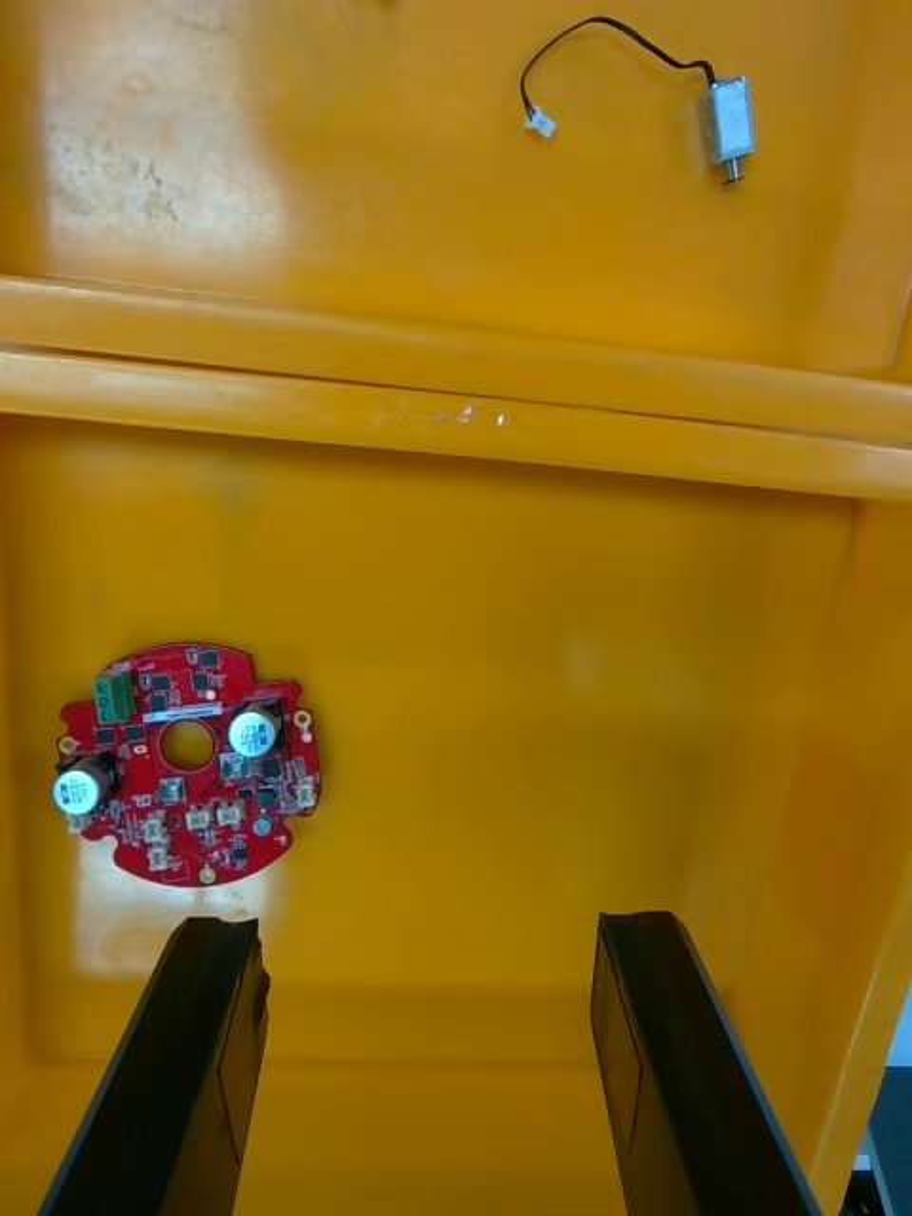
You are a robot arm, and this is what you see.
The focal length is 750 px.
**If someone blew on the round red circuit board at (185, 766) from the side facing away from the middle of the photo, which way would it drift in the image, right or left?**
right

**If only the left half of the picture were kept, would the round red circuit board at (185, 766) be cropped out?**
no

